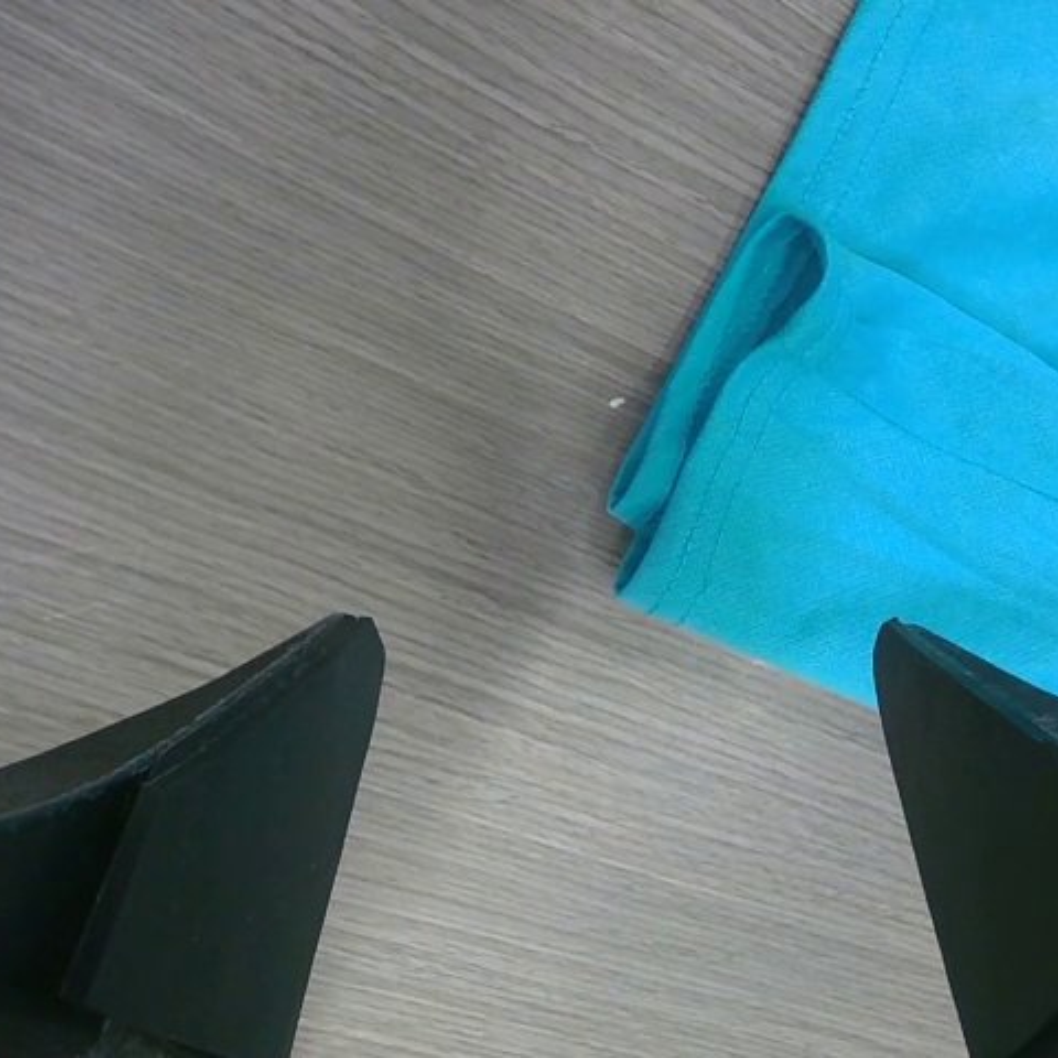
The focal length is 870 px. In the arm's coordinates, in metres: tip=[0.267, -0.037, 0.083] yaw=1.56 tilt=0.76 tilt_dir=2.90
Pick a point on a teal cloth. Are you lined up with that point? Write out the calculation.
Teal cloth: pixel (1008, 386)
Going straight down, the gripper lands at: (568, 568)
Gap right in the image: about 0.116 m
Gap up in the image: about 0.045 m
Image right, in the arm's axes = (cos(yaw), sin(yaw)) = (cos(1.56), sin(1.56)) = (0.011, 1.000)
Image up, in the arm's axes = (-sin(yaw), cos(yaw)) = (-1.000, 0.011)
Move = gap right * image right + gap up * image up = 0.116 * (0.011, 1.000) + 0.045 * (-1.000, 0.011) = (-0.044, 0.116) m
New position = tip + move = (0.267, -0.037) + (-0.044, 0.116) = (0.223, 0.079) m
Distance to move = sqrt((-0.044)^2 + 0.116^2) = 0.124 m
Lined up (within 0.02 m)? 0.124 >= 0.02, so no
